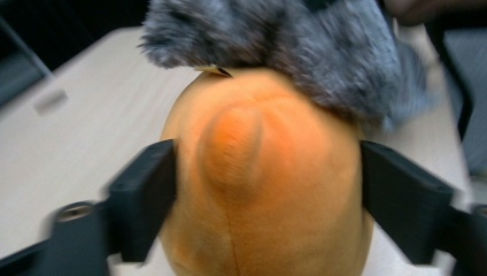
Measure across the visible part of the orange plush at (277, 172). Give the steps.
True size: about 6.2 cm
Opposite edges: (178, 172), (361, 172)
Size in pixels = 361 - 178 = 183 px
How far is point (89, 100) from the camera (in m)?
0.368
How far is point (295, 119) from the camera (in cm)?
7.8
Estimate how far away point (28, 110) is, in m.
0.391
